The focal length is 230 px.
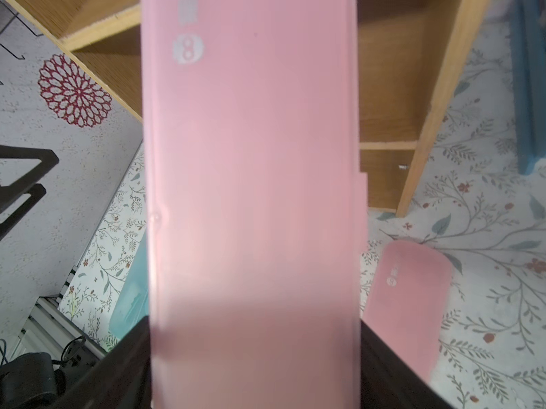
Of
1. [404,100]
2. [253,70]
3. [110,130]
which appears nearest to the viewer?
[253,70]

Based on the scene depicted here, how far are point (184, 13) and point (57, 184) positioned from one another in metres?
0.730

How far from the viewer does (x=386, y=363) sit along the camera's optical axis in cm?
7.4

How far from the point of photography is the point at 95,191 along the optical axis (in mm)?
641

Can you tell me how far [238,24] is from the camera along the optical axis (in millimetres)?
70

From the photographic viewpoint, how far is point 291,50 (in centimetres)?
7.1

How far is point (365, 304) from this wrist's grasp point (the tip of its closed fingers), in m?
0.278

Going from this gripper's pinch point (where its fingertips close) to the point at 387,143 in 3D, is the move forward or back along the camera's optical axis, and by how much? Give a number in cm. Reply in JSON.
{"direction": "forward", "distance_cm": 12.4}

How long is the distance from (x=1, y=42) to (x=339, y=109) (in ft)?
2.443

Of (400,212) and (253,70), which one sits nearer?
(253,70)

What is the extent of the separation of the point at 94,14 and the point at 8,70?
19.93 inches

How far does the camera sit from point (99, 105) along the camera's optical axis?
2.061 ft

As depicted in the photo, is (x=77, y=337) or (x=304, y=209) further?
(x=77, y=337)

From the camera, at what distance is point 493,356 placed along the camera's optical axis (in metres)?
0.275

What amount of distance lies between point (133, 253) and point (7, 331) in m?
0.366

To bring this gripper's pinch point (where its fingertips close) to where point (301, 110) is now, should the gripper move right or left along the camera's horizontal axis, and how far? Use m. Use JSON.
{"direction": "right", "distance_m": 0.018}

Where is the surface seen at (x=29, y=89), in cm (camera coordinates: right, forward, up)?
(-57.2, 47.7, 25.1)

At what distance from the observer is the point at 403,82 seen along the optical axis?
23.6cm

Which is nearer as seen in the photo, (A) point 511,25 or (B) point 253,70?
(B) point 253,70

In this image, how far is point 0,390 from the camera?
0.278m

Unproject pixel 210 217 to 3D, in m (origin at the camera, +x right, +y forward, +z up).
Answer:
(-0.020, 0.071, -0.004)

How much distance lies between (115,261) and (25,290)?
0.259m

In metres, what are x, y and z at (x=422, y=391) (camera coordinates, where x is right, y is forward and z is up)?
(0.039, 0.065, -0.046)

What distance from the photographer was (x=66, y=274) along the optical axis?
599 mm

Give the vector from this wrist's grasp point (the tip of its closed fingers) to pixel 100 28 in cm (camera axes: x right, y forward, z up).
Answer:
(-13.6, 8.2, 18.8)

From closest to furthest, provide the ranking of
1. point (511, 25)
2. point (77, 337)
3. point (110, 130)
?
point (511, 25) < point (77, 337) < point (110, 130)

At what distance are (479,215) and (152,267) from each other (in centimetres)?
40.1
